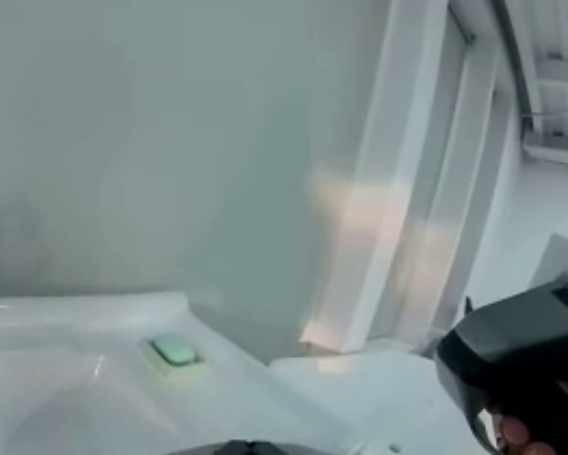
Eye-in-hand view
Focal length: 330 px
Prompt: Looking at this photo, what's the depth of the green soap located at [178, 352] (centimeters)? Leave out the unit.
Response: 50.8

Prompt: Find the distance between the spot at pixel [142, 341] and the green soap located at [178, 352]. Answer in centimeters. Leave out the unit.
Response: 9.3

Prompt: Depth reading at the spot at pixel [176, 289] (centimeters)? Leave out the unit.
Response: 82.9

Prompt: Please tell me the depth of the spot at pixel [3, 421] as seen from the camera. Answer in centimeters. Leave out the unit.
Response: 32.7

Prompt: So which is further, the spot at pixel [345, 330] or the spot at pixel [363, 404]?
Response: spot at pixel [345, 330]

